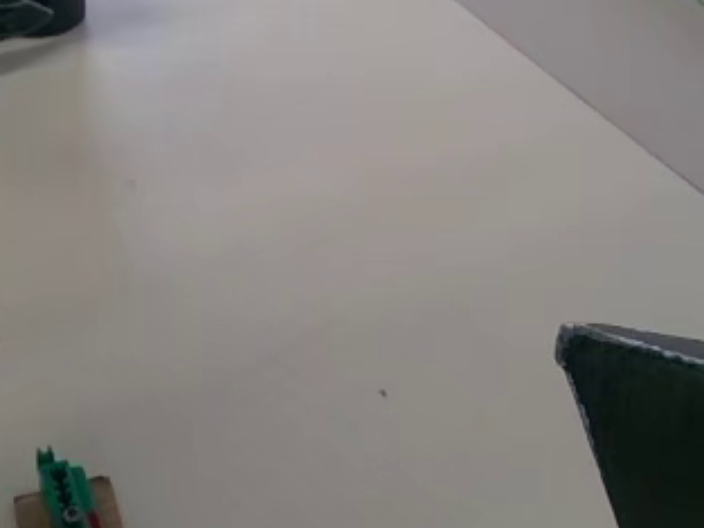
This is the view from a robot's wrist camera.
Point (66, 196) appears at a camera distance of 32.9cm.
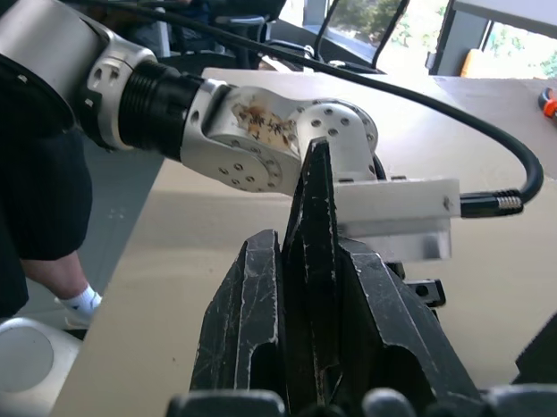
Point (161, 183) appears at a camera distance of 32.4cm.
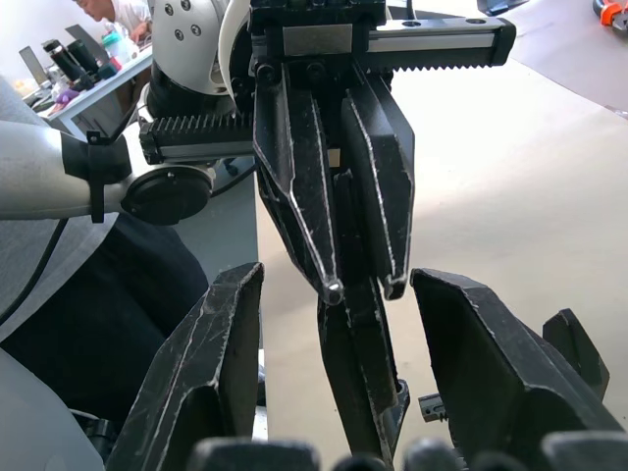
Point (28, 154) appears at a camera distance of 24.4cm.
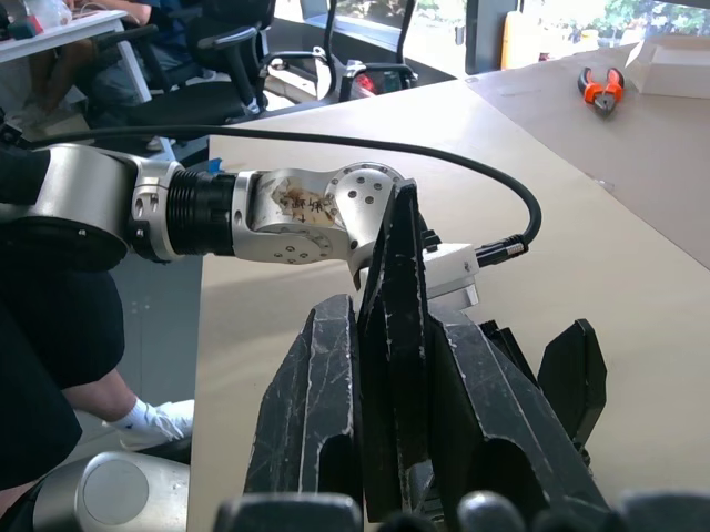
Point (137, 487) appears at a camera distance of 37.9cm.
